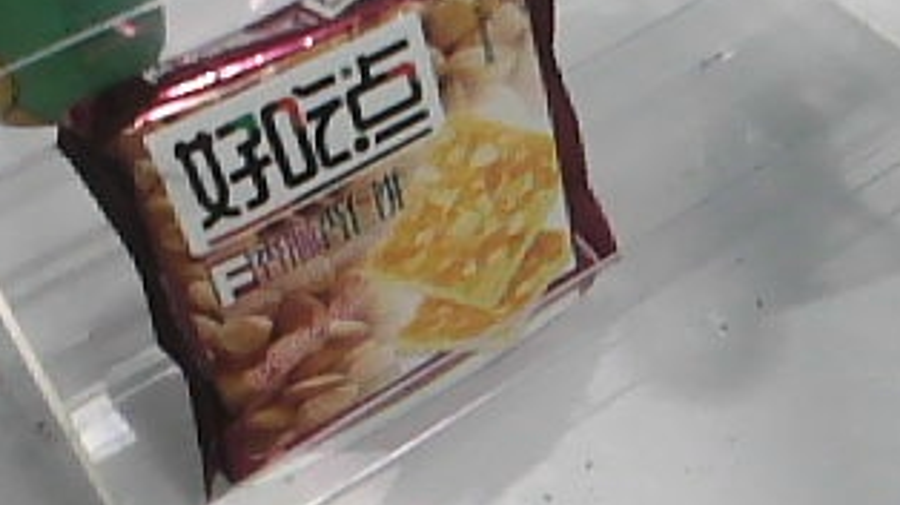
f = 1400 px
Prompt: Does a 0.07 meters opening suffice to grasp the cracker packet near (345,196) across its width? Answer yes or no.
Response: no

